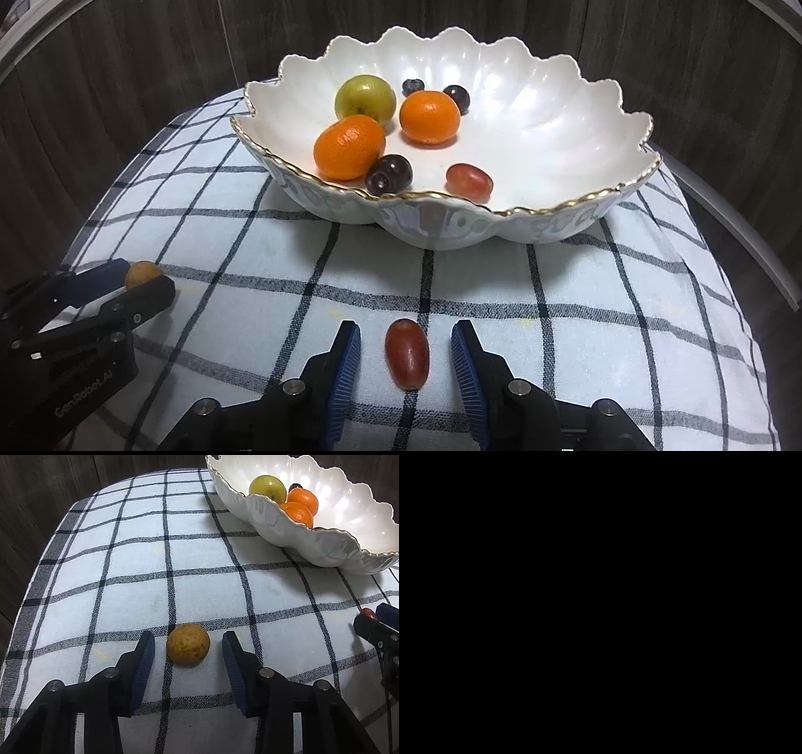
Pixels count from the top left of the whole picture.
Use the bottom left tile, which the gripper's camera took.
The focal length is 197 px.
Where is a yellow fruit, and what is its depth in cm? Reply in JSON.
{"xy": [188, 648], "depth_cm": 10.8}
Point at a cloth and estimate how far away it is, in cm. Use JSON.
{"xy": [139, 547], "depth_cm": 19.4}
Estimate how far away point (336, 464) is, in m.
0.35
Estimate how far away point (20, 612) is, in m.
0.14
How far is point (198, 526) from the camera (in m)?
0.22
